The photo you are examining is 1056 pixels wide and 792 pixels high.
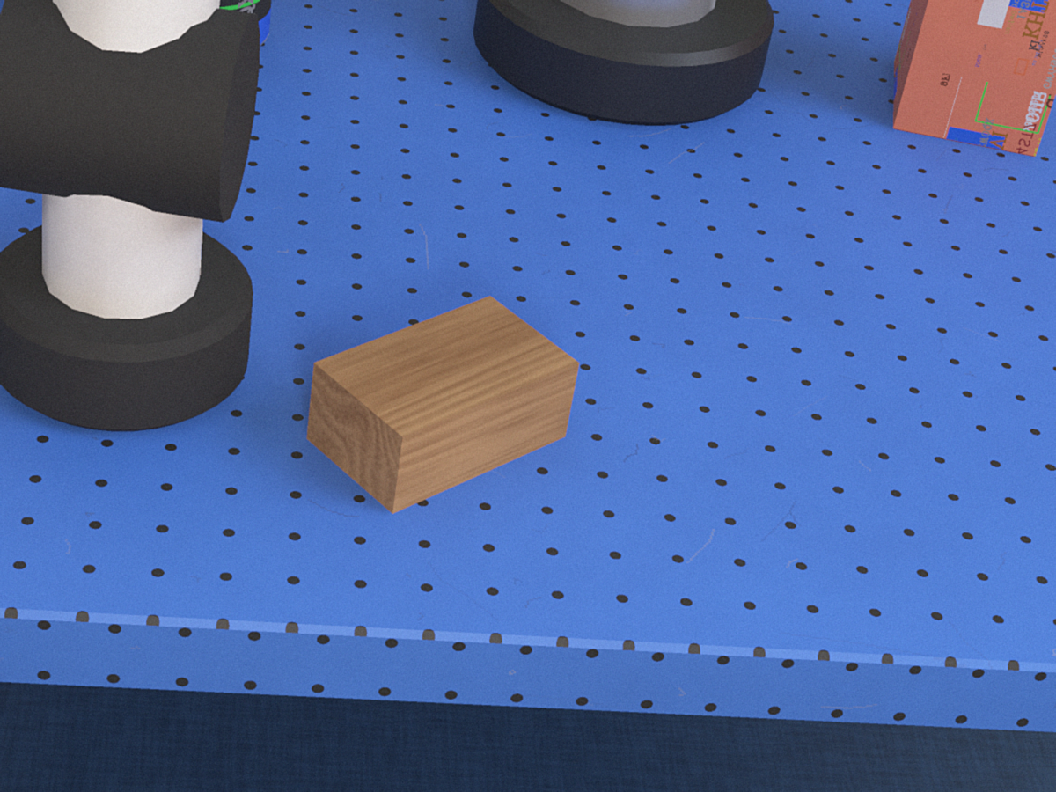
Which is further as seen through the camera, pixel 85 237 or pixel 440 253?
pixel 440 253

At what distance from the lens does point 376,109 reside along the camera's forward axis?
0.878m

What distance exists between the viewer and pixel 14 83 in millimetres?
621

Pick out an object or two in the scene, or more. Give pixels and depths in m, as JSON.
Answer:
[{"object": "block", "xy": [440, 402], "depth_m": 0.667}]

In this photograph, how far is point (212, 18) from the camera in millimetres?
636

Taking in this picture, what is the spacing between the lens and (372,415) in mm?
659

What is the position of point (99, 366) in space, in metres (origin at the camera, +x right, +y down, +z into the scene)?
(-0.136, -0.009, 0.662)

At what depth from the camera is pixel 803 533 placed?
2.262 feet

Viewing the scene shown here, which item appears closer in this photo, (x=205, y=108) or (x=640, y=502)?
(x=205, y=108)

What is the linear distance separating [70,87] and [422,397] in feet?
0.477

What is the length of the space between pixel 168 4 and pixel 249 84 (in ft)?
0.161

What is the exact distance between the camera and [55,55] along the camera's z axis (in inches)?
24.47

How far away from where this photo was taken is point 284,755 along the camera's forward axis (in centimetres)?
142.3

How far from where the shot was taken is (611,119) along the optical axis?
2.932 ft

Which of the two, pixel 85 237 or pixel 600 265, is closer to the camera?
pixel 85 237

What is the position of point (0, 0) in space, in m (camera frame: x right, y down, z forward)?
(-0.230, -0.172, 0.909)

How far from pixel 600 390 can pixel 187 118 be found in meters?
0.190

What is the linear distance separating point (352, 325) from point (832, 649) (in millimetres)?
215
